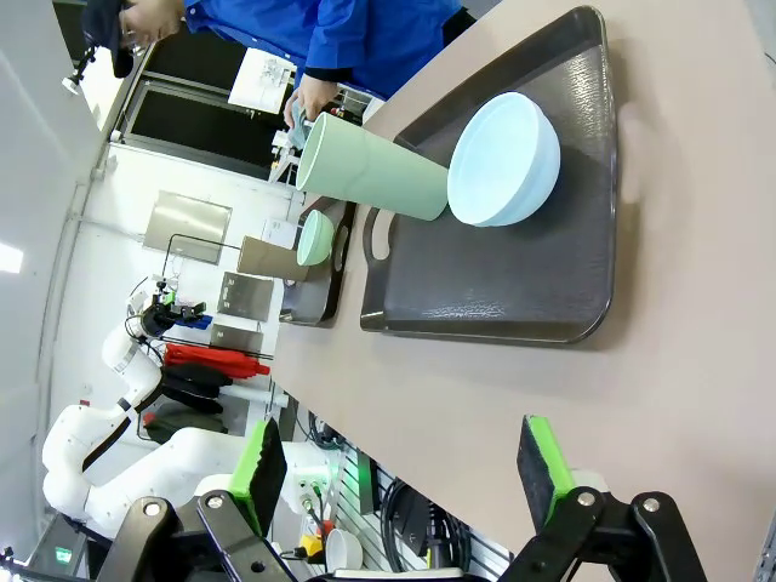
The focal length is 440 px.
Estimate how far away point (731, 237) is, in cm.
19.4
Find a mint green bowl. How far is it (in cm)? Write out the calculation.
Location: (313, 249)
Edges: (310, 265), (323, 214)
Span in pixels = sqrt((323 - 310)^2 + (265 - 214)^2) = 53 px
True span ≈ 9.8 cm
Depth = focal length * true span / span in pixels = 440 * 9.8 / 53 = 81.4 cm
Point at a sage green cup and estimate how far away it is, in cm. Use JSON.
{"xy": [348, 164], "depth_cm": 41.8}
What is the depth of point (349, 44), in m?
0.77
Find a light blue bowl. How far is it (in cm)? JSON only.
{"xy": [505, 164], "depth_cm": 31.9}
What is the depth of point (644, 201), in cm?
25.5
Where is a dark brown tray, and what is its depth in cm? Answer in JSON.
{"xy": [529, 281], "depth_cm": 34.2}
